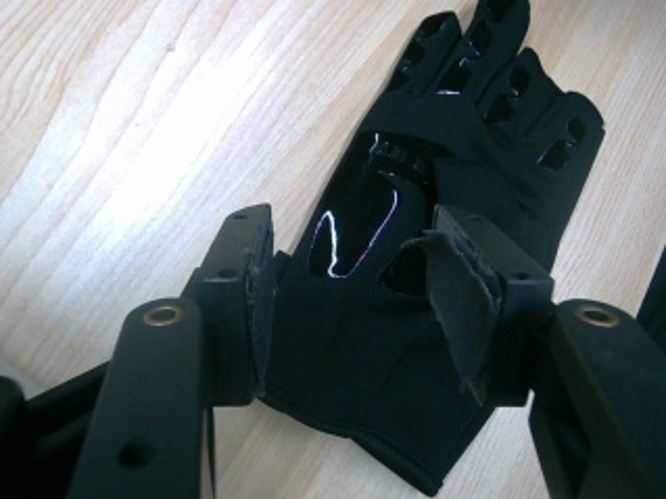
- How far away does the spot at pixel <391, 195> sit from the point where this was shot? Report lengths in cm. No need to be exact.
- 18 centimeters
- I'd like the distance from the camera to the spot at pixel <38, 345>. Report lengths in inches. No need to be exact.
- 6 inches
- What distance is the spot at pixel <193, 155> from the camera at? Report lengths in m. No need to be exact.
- 0.19 meters
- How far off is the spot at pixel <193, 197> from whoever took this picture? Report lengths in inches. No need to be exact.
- 7 inches
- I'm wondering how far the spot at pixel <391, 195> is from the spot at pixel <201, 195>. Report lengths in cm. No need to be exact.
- 8 centimeters
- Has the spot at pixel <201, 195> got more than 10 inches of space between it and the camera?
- No
